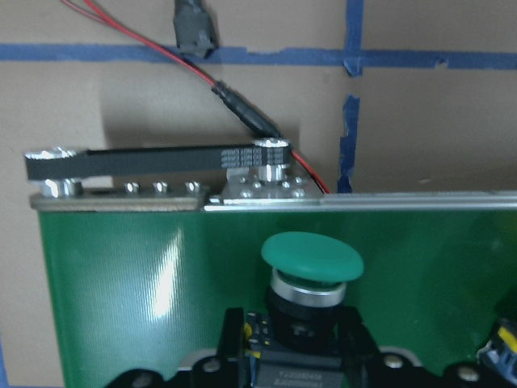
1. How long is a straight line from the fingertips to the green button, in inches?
1.5
